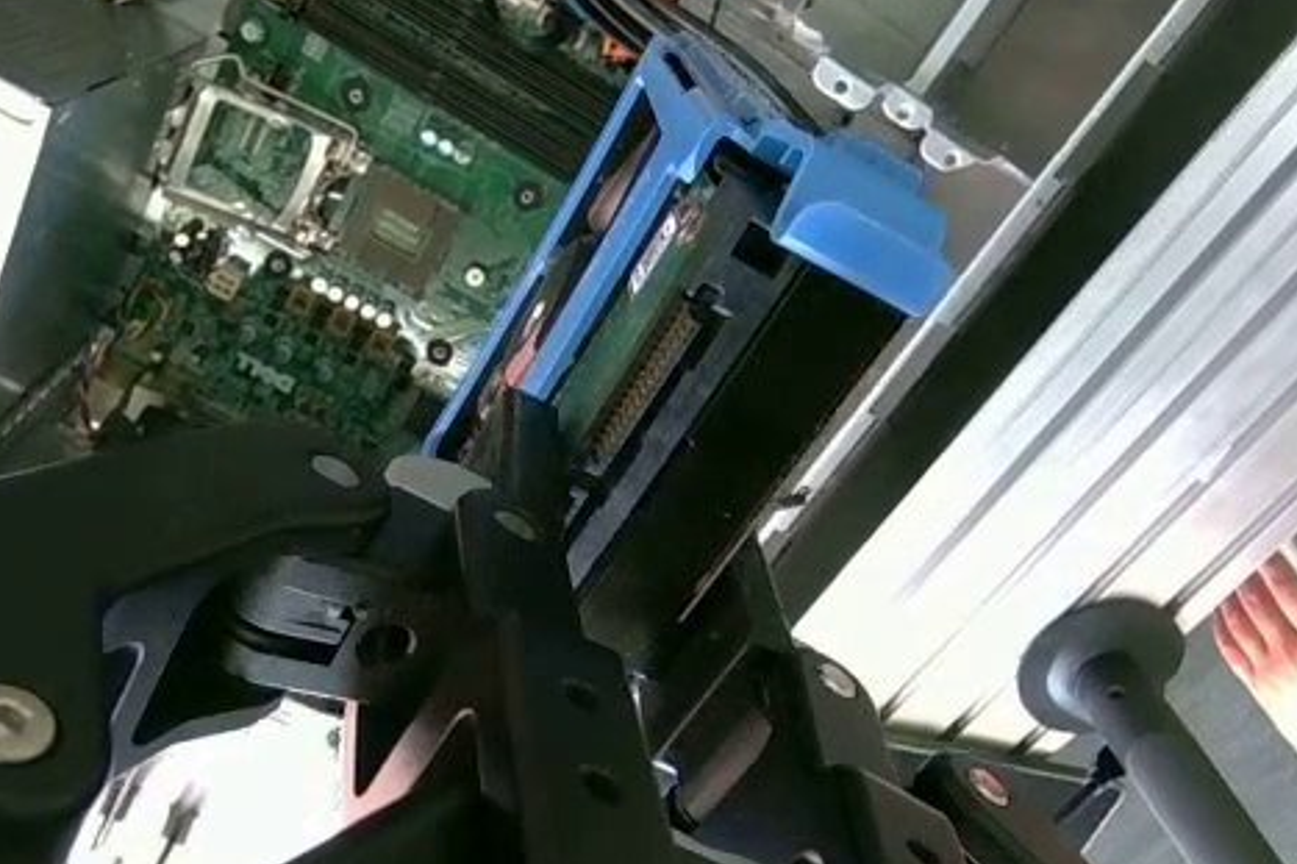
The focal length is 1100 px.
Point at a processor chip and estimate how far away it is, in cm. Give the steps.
Location: (398, 237)
Endpoints: (353, 204), (443, 259)
Apparent span = sqrt((443 - 353)^2 + (259 - 204)^2) = 105 px
Physical span: about 4.1 cm
Distance = focal length * physical span / apparent span = 1100 * 4.1 / 105 = 43.0 cm
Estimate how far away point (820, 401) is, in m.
0.126
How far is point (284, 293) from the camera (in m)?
0.455
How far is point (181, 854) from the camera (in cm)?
64.9
